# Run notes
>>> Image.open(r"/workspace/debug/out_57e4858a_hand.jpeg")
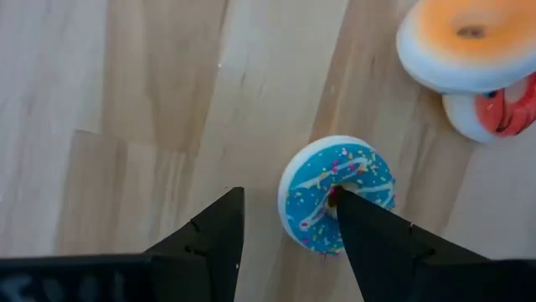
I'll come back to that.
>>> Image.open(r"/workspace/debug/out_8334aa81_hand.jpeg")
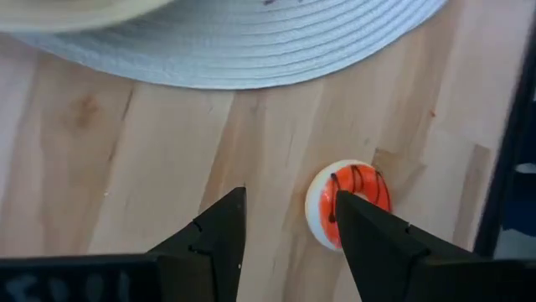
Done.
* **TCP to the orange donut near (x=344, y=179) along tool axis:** 3 cm
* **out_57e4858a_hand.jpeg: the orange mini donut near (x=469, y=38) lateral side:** Right
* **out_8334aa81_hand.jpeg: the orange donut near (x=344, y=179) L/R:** Right
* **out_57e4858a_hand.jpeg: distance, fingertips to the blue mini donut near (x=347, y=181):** 2 cm
